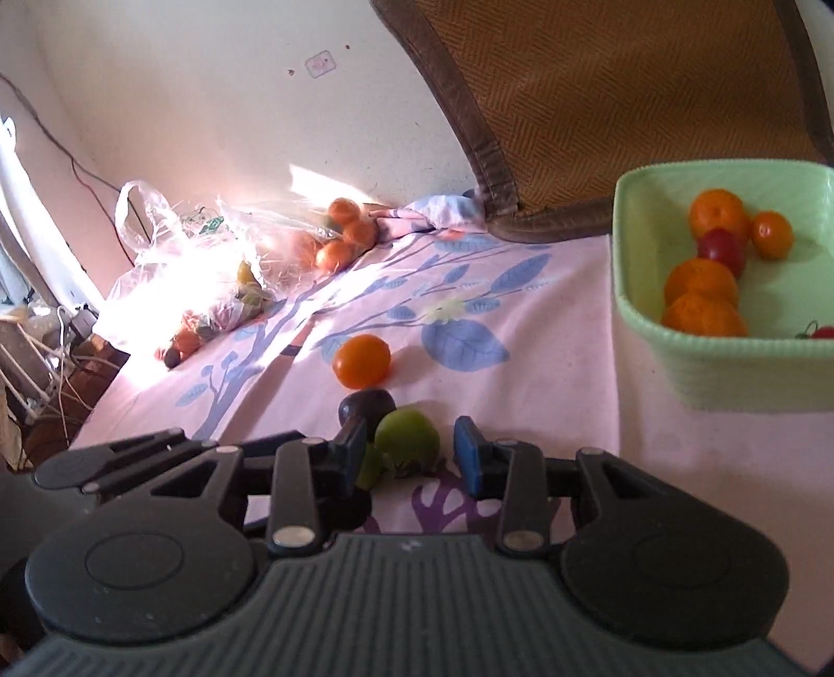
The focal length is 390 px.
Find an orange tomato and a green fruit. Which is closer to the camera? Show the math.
Orange tomato: pixel (363, 358), depth ~ 22.0 cm
Green fruit: pixel (406, 436), depth ~ 15.9 cm
Depths: 15.9 < 22.0
Closer: green fruit
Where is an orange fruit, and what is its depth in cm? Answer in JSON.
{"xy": [704, 276], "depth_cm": 13.3}
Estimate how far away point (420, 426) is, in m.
0.161
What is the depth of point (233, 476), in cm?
7.6
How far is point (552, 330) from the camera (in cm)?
20.0
